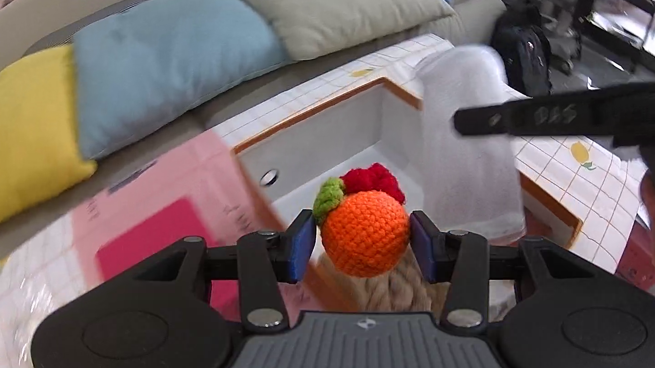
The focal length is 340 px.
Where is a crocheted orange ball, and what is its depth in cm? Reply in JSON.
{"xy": [365, 233], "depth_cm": 13.2}
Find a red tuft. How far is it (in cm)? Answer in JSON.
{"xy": [376, 178], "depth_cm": 15.8}
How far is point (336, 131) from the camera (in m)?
0.429
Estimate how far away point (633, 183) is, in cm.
44.7
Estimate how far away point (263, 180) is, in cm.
38.8
